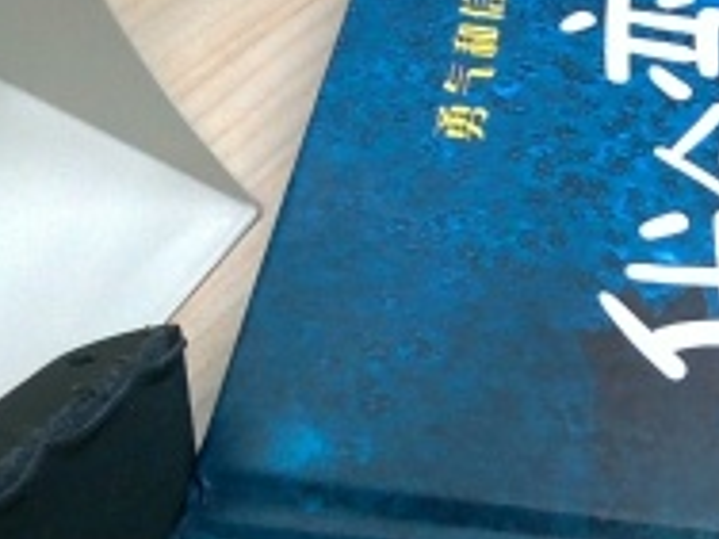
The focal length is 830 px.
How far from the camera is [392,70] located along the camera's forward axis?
0.417 ft

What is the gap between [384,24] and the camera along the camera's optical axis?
5.35 inches

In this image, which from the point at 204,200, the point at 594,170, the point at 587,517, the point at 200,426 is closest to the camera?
the point at 587,517

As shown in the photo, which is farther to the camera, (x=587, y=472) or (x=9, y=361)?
(x=9, y=361)

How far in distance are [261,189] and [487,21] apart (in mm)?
59

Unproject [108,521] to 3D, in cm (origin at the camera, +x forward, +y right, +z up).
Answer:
(7.4, -2.1, -2.1)

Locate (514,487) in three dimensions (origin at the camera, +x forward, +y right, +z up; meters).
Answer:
(0.084, 0.016, -0.022)

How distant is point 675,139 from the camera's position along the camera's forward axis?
4.40 inches

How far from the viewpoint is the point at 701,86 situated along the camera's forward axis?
0.394 feet

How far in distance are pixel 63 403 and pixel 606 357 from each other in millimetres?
55

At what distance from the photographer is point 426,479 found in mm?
85

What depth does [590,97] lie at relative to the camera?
120 millimetres

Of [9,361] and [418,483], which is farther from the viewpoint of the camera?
[9,361]

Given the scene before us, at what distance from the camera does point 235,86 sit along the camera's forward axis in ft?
0.617

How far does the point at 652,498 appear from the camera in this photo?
81 mm

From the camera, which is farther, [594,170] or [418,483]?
[594,170]

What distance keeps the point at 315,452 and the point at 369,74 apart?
2.44 inches

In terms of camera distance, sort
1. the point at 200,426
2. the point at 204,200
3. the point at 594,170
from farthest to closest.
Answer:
the point at 204,200
the point at 200,426
the point at 594,170

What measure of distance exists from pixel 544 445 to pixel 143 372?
0.040 meters

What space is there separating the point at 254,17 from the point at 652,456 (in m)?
0.151

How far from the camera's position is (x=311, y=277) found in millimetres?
102

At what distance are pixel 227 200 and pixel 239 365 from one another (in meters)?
0.076

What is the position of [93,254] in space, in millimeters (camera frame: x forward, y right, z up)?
(162, -47, 3)
